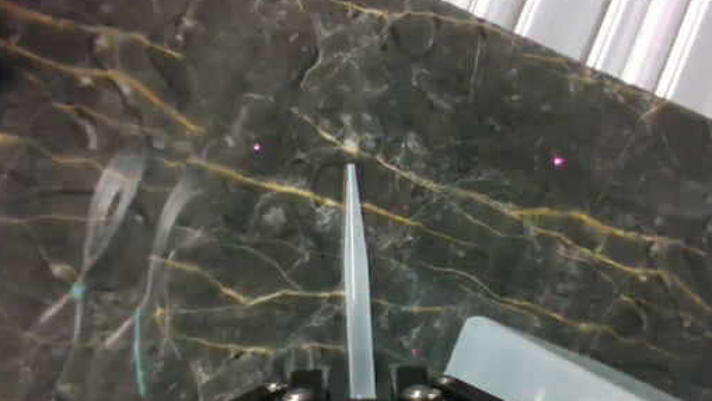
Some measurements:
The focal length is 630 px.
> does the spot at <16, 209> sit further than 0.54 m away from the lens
no
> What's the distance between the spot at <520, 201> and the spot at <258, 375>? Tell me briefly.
Roughly 0.136 m in a straight line.
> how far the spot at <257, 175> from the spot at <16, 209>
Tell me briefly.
I'd say 0.088 m.
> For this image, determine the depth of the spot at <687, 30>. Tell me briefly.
Close to 0.298 m.
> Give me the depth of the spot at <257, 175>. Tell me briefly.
The camera is 0.256 m from the spot at <257, 175>.
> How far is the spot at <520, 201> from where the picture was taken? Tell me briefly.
Roughly 0.282 m.
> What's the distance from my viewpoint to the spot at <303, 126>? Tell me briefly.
Close to 0.258 m.
